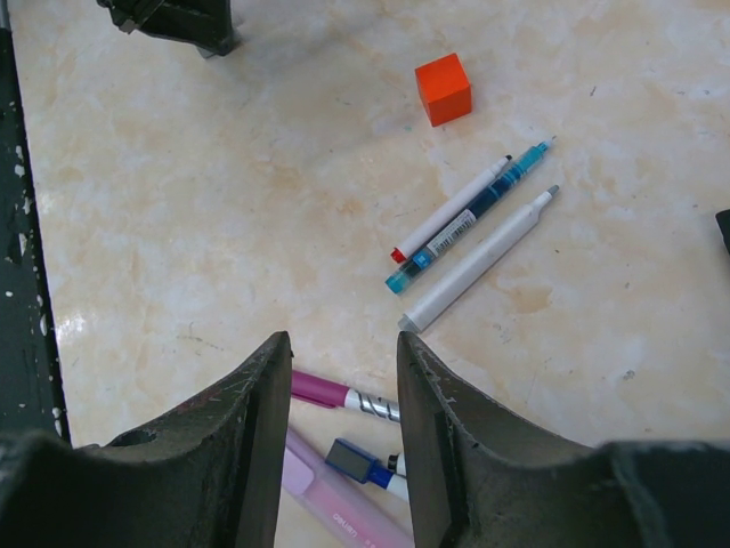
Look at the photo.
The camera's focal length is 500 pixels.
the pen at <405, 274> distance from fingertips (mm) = 123
